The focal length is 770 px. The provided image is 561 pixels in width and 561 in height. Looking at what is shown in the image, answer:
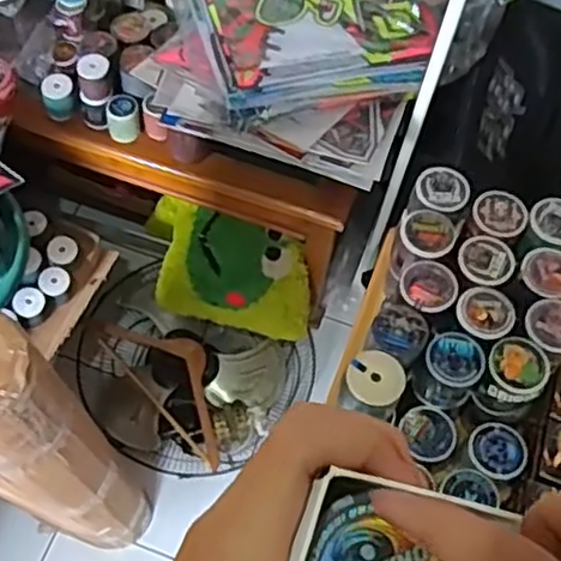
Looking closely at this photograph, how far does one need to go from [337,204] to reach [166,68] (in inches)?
14.92

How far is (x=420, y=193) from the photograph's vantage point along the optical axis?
2.724 ft

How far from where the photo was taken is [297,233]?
4.709ft

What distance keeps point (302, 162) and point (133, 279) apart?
0.616m

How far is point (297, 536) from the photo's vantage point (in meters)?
0.238

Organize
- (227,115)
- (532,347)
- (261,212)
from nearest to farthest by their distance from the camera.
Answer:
1. (532,347)
2. (227,115)
3. (261,212)

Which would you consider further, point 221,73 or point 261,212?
point 261,212

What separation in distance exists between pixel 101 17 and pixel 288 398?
0.868m

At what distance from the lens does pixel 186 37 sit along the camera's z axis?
52.14 inches

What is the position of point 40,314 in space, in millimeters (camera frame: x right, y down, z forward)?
(-439, 63, 1376)

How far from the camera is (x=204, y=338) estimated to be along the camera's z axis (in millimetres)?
1723

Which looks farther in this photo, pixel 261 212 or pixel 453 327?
pixel 261 212

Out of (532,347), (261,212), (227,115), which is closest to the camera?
(532,347)

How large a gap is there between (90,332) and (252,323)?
0.371 meters

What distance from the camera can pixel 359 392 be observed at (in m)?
0.724

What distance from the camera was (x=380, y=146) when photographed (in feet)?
4.117

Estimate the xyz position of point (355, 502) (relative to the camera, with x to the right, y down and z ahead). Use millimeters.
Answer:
(23, 71, 248)

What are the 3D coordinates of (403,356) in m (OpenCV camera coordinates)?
(0.114, 0.072, 0.735)

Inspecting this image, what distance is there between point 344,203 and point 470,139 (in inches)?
9.36

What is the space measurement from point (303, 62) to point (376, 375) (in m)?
0.675

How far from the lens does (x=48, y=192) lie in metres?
1.812

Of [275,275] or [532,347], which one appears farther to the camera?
[275,275]

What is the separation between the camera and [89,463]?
914 mm
